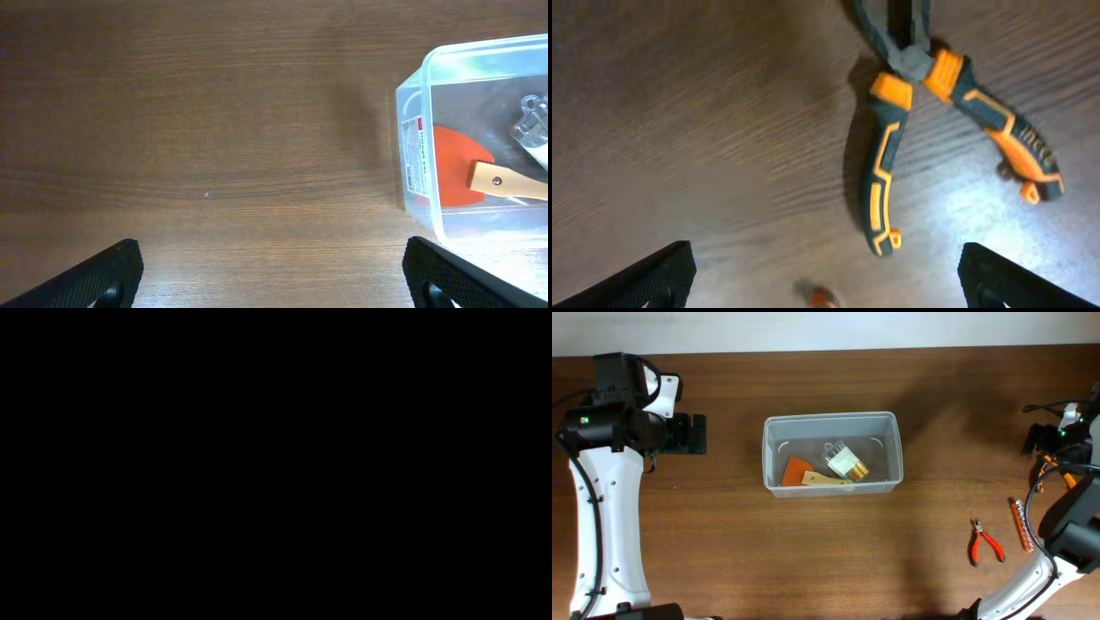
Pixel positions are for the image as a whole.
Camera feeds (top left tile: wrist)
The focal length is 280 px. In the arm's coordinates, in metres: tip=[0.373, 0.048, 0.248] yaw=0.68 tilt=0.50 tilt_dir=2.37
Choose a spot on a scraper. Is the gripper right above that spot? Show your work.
Scraper: at (458, 162)
Spot straight below the gripper: (288, 188)
Gap right in the image ~ 0.200 m
Gap up in the image ~ 0.035 m
Image right, in the arm's axes = (cos(yaw), sin(yaw)) = (cos(0.68), sin(0.68)) = (0.778, 0.629)
Image up, in the arm's axes = (-sin(yaw), cos(yaw)) = (-0.629, 0.778)
Move = gap right * image right + gap up * image up = 0.200 * (0.778, 0.629) + 0.035 * (-0.629, 0.778) = (0.134, 0.153) m
Target = tip + move = (0.373, 0.048) + (0.134, 0.153) = (0.507, 0.201) m
Length of the move = sqrt(0.134**2 + 0.153**2) = 0.203 m
Lined up (within 0.02 m)? 0.203 >= 0.02, so no
